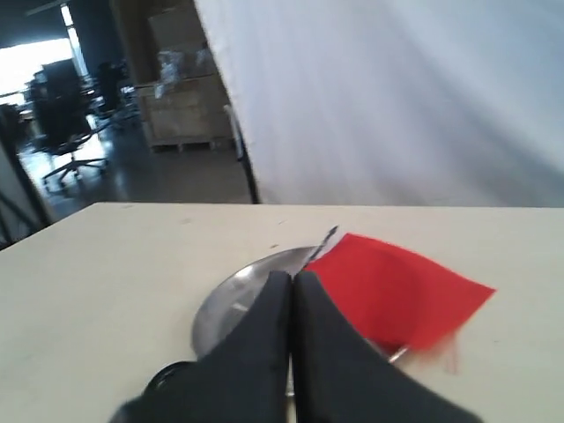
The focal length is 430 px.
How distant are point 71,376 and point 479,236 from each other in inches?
20.58

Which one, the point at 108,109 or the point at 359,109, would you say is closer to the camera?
the point at 359,109

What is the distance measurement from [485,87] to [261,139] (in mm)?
641

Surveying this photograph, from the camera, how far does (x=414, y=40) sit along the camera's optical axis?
1023 millimetres

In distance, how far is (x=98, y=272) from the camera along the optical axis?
2.319ft

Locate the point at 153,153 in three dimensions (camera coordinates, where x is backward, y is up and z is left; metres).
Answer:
(-4.733, 0.438, 1.386)

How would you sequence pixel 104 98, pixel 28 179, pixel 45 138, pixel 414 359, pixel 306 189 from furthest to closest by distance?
1. pixel 104 98
2. pixel 45 138
3. pixel 28 179
4. pixel 306 189
5. pixel 414 359

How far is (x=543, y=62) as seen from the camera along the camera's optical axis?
0.921m

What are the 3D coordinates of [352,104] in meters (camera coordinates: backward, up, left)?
(-1.164, 0.240, -0.192)

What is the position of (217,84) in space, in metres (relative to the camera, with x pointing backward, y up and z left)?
(-3.921, 0.991, 0.577)

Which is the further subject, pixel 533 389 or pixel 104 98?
pixel 104 98

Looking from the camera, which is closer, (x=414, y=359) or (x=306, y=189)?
(x=414, y=359)

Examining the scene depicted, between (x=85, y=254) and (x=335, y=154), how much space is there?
717 mm

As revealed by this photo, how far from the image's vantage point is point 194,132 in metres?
4.297

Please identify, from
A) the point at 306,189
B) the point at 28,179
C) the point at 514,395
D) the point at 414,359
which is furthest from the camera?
the point at 28,179

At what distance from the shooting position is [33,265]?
2.588 ft

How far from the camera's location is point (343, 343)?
0.080 meters

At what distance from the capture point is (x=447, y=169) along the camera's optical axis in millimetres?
1102

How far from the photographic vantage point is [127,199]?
3.397 meters

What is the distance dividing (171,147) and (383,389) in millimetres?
4709

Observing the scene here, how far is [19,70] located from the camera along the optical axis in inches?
183.07

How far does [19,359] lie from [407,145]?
0.941 m

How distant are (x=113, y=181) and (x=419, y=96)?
3.460 meters
